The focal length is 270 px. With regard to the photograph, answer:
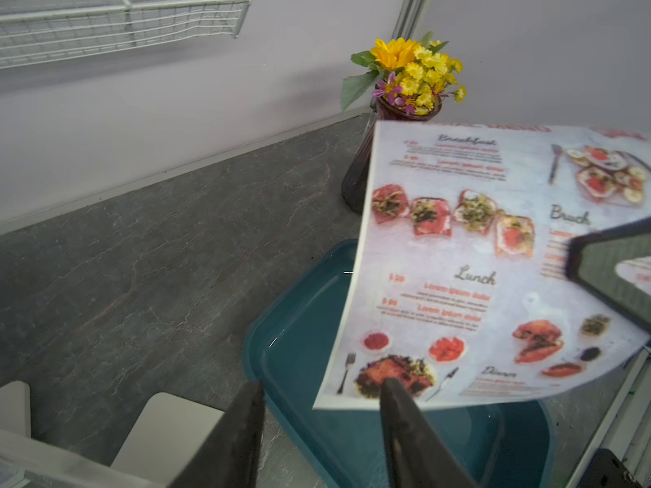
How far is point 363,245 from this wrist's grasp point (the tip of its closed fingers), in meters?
0.061

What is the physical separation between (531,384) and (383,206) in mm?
115

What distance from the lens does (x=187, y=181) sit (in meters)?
0.507

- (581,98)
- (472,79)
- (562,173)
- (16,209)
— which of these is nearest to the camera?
(562,173)

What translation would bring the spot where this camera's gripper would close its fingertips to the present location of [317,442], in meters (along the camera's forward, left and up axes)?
(0.252, 0.008, -0.184)

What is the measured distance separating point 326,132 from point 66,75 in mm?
462

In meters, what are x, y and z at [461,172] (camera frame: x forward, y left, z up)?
(0.133, -0.065, 0.032)

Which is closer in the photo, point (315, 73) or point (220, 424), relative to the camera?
point (220, 424)

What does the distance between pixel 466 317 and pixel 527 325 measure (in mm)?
27

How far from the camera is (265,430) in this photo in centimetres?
34.6

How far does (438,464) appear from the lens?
0.204ft

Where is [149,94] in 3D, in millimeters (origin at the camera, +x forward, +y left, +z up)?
(417, 277, 220)

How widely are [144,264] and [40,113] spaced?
0.229 meters

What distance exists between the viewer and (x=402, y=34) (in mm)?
632

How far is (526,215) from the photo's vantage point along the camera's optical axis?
123 mm

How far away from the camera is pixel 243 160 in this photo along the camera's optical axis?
55.8 cm

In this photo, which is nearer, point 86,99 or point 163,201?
point 86,99

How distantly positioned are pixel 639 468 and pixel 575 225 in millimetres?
555

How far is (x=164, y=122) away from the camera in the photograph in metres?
0.458

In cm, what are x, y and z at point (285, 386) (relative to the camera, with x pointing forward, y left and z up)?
(37.2, 5.5, -18.1)

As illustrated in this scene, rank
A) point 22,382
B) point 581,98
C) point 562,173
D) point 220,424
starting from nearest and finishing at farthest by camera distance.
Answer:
1. point 220,424
2. point 562,173
3. point 22,382
4. point 581,98

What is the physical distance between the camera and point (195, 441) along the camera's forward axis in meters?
0.326

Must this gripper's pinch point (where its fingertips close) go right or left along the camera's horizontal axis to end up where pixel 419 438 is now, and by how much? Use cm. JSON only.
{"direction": "right", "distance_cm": 2.6}

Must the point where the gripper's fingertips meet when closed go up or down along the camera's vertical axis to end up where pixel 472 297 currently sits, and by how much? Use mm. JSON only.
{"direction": "up", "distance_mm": 27}

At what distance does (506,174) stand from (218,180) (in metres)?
0.495

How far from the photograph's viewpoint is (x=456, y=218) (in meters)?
0.126
